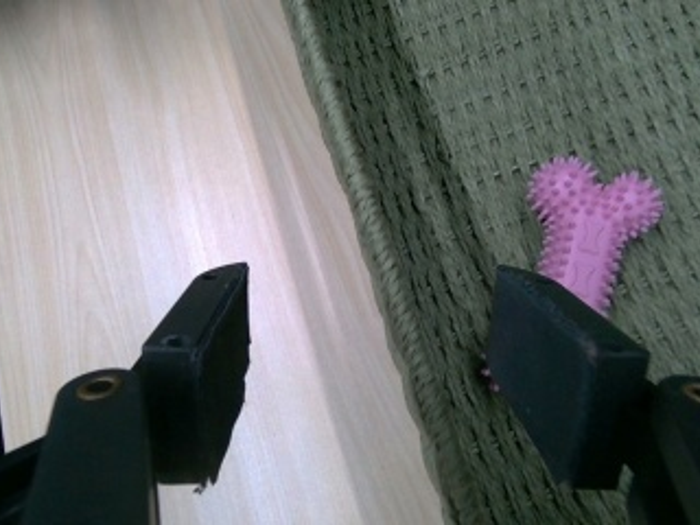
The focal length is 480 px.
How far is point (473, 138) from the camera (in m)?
0.265
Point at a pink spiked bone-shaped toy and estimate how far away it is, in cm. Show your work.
Location: (596, 215)
Edge pixels: (529, 192), (622, 245)
Apparent size = sqrt((622 - 529)**2 + (245 - 192)**2) = 107 px
Actual size ~ 4.8 cm
Distance from the camera = focal length * actual size / apparent size = 480 * 4.8 / 107 = 21.5 cm
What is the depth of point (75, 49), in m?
0.335
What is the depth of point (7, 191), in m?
0.317
